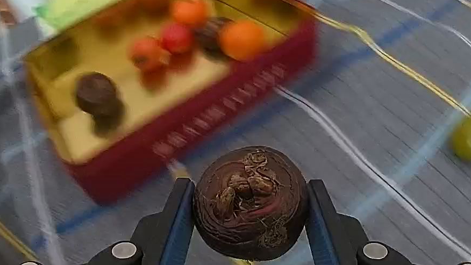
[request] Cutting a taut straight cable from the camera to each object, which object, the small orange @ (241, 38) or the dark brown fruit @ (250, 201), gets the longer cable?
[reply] The small orange
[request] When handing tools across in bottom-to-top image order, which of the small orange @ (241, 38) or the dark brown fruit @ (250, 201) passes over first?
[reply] The dark brown fruit
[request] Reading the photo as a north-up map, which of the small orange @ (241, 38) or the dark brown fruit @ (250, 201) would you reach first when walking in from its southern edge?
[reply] The dark brown fruit
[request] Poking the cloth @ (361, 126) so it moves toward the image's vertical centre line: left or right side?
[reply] Right
